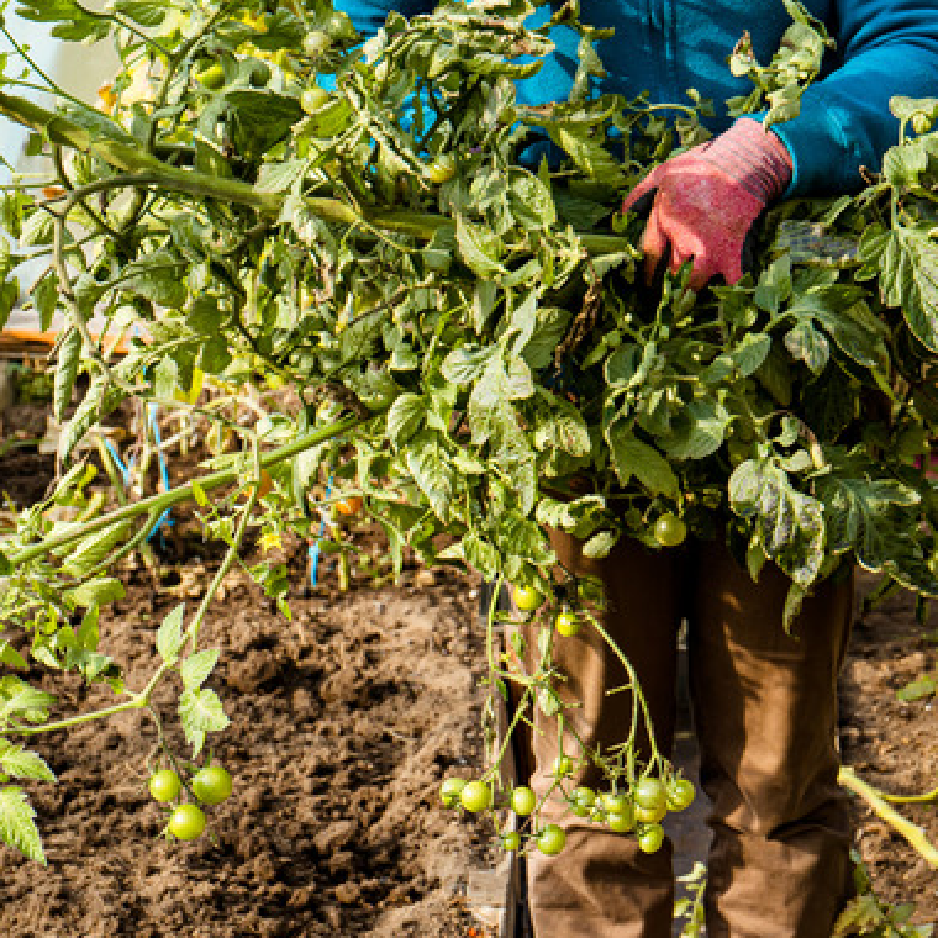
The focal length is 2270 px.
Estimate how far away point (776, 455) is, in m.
1.626
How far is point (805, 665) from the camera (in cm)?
201.2
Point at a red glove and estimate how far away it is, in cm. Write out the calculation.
Position in the image: (712, 201)
Edges: (647, 270), (773, 134)
Size in pixels = sqrt((773 - 647)^2 + (270 - 134)^2) = 185 px
Physical size ≈ 13.5 cm
Depth = focal length * physical size / size in pixels = 2270 * 13.5 / 185 = 165.6 cm
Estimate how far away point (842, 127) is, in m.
1.771
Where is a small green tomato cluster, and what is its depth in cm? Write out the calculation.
Position in the image: (581, 805)
Edges: (445, 805), (684, 808)
Size in pixels = sqrt((684 - 445)^2 + (808 - 805)^2) = 239 px
Physical size ≈ 18.5 cm
Depth = focal length * physical size / size in pixels = 2270 * 18.5 / 239 = 175.7 cm
